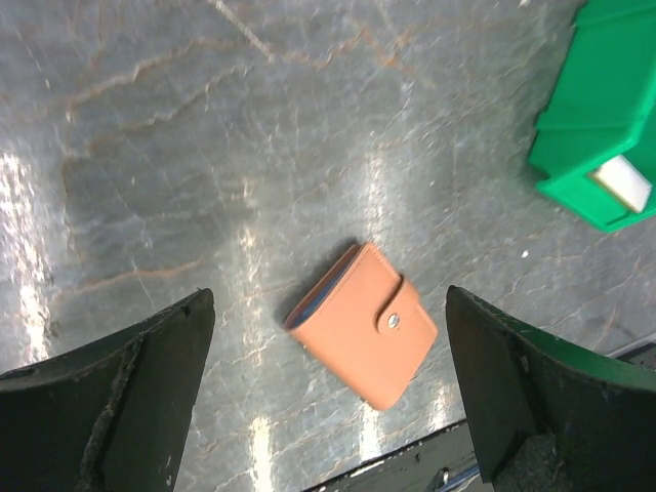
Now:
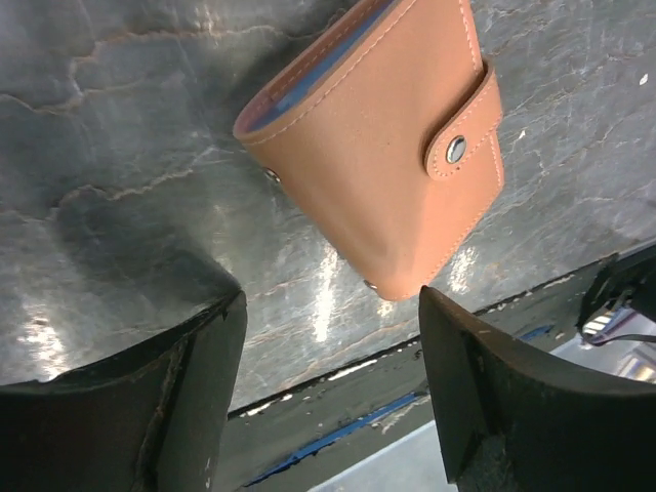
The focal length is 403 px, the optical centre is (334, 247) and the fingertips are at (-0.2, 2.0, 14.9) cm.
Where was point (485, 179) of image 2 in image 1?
[423, 331]
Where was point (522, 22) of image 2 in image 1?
[422, 249]
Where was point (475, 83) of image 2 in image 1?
[397, 286]
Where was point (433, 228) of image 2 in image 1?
[393, 362]
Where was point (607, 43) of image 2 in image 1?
[484, 244]
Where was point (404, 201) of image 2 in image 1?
[371, 350]
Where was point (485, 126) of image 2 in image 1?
[409, 305]
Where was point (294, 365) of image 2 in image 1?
[325, 462]
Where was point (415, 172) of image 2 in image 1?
[374, 335]
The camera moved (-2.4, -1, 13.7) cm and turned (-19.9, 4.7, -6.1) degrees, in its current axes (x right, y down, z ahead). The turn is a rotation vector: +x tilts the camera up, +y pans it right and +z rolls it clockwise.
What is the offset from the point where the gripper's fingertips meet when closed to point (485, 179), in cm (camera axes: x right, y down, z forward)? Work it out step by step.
In image 1: (423, 331)
Lens distortion: small
With the camera's turn undone = (423, 331) rotated by (19.9, -4.7, 6.1) degrees = (386, 196)
Parallax in x = 386 - 485 = -99 px
Pixels from centre = 386 - 334 = 52 px
Depth = (focal length · move right - pixels from centre · move ahead) / parallax = (403 · (-2.4) - 52 · 13.7) / (-99) = (-967.2 - 712.4) / (-99) = -1679.6 / (-99) = 17.0 cm
Right of the camera = (x - centre x) · depth / focal length = (485 - 334) · 17.0 / 403 = 6.4 cm
Down from the camera = (y - centre y) · depth / focal length = (179 - 247) · 17.0 / 403 = -2.9 cm
From the fingertips = (right, down, depth) - fingertips = (6.4, -2.9, 17.0) - (-0.2, 2.0, 14.9) = (6.6, -4.9, 2.1) cm
Between the fingers? no
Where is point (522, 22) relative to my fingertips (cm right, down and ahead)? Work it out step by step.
In image 1: (422, 249)
Lens distortion: small
With the camera's turn undone = (422, 249) rotated by (19.9, -4.7, 6.1) degrees = (399, 113)
Parallax in x = 399 - 522 = -123 px
Pixels from centre = 399 - 334 = 65 px
Depth = (focal length · move right - pixels from centre · move ahead) / parallax = (403 · (-2.4) - 65 · 13.7) / (-123) = (-967.2 - 890.5) / (-123) = -1857.7 / (-123) = 15.1 cm
Right of the camera ≈ 7.1 cm
Down from the camera ≈ -8.6 cm
From the fingertips = (right, down, depth) - fingertips = (7.1, -8.6, 15.1) - (-0.2, 2.0, 14.9) = (7.3, -10.6, 0.2) cm
Between the fingers? no
